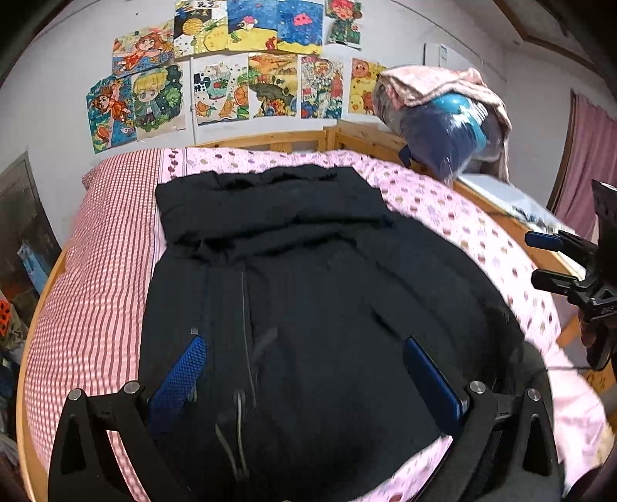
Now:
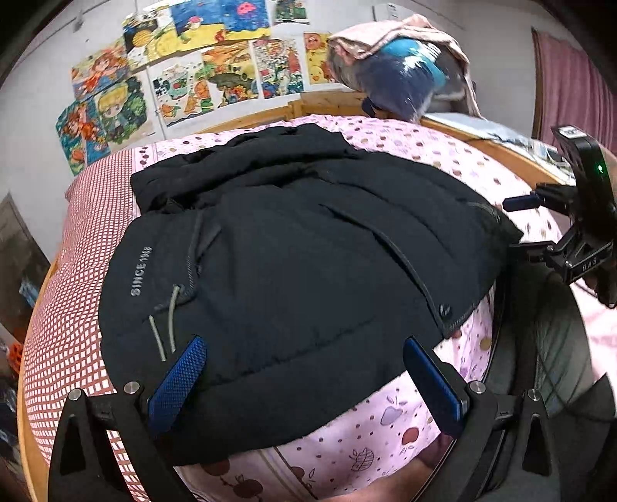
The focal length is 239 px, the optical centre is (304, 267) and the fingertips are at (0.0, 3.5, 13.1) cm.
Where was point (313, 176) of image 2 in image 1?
[350, 244]
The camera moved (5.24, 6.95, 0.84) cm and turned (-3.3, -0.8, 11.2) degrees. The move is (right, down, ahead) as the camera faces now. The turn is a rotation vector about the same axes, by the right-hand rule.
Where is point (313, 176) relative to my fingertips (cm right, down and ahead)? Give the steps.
In image 1: (350, 244)
Lens distortion: too large to triangulate
Depth: about 31.8 cm
Right of the camera: about 1.3 cm
Down from the camera: about -12.7 cm
From the fingertips = (right, down, depth) - fingertips = (1.3, -12.7, 31.8) - (0.0, 3.5, 13.1) = (1.3, -16.2, 18.7) cm
If I closed now, would that point be between the fingertips? no
